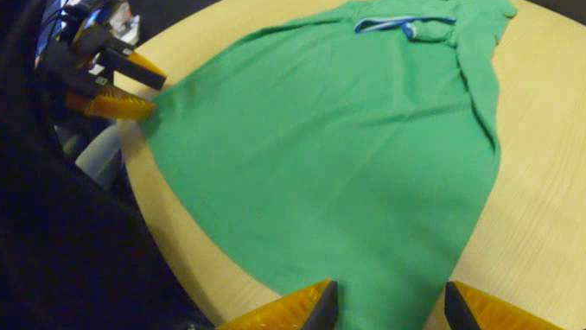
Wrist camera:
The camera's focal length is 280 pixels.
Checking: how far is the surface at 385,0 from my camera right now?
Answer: About 36.7 centimeters from the camera.
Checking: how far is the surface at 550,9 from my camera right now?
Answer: About 30.8 centimeters from the camera.
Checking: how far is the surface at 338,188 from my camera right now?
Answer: About 20.6 centimeters from the camera.
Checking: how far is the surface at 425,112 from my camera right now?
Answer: About 22.0 centimeters from the camera.
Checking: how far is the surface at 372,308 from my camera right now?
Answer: About 15.1 centimeters from the camera.
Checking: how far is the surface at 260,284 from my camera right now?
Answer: About 18.5 centimeters from the camera.
